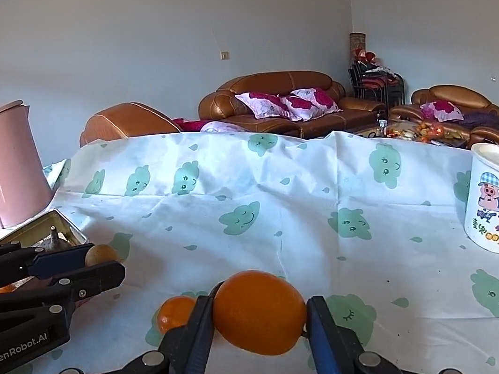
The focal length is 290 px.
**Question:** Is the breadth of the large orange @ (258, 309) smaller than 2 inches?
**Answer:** Yes.

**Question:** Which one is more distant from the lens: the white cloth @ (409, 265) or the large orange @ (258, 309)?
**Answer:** It's the white cloth.

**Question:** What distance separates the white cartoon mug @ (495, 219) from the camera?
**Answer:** 216 millimetres or so.

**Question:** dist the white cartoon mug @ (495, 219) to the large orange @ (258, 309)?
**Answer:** It's about 264 millimetres.

